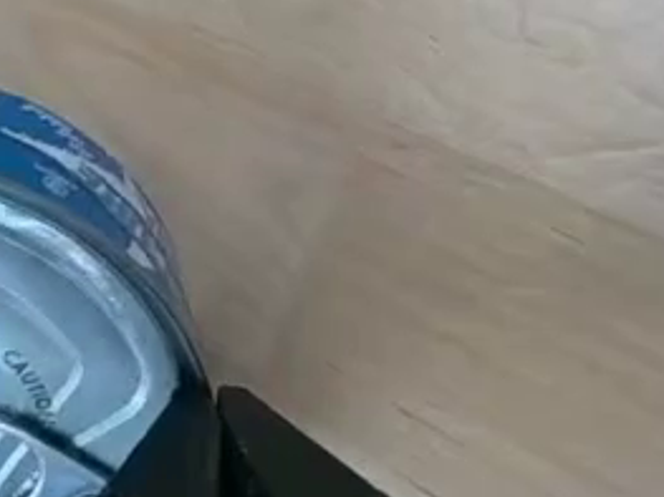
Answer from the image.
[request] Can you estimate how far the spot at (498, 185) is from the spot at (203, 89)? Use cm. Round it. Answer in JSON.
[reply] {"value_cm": 5}
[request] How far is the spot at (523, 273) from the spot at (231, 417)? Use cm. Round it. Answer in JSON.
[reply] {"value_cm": 5}
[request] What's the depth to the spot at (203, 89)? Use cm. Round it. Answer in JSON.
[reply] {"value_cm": 13}
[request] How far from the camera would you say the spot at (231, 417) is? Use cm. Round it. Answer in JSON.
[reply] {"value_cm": 9}
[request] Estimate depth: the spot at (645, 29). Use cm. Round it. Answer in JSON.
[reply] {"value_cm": 11}
